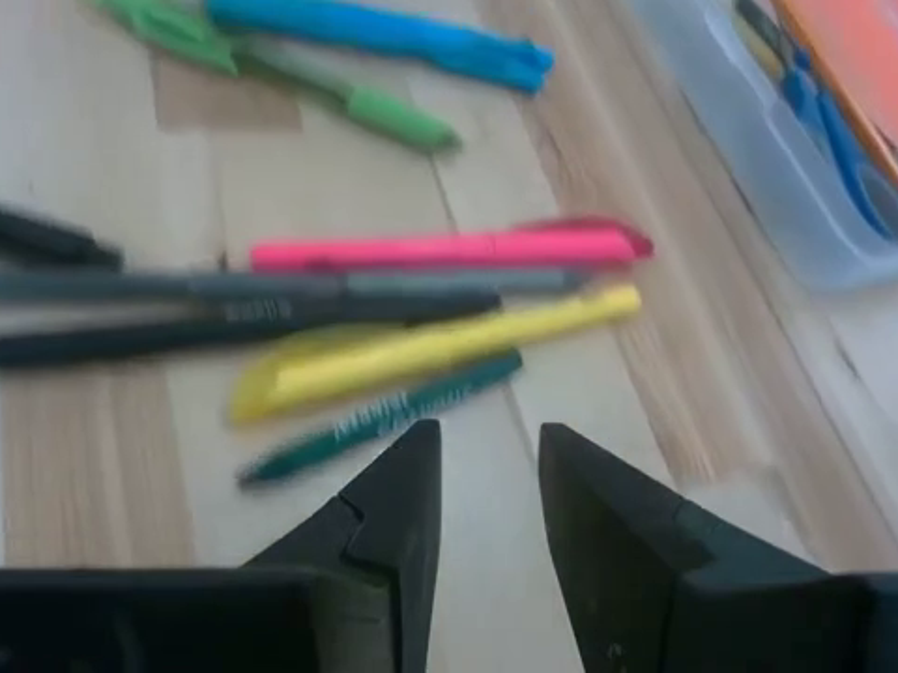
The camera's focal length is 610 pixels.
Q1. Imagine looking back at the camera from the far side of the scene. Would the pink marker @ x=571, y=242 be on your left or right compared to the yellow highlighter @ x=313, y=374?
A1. left

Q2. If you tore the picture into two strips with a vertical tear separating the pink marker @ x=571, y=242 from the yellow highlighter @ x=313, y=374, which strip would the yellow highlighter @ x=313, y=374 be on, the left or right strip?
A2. left

